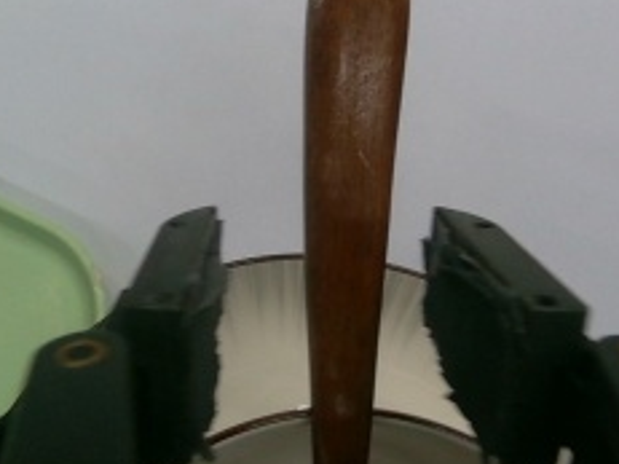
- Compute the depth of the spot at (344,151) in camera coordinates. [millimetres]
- 77 millimetres.
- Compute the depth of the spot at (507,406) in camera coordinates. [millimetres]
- 77 millimetres.
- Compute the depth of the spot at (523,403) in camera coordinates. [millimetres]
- 76 millimetres.
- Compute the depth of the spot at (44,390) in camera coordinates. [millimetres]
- 60 millimetres.
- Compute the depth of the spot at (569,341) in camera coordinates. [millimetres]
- 74 millimetres.
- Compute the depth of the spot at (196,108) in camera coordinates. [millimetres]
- 212 millimetres.
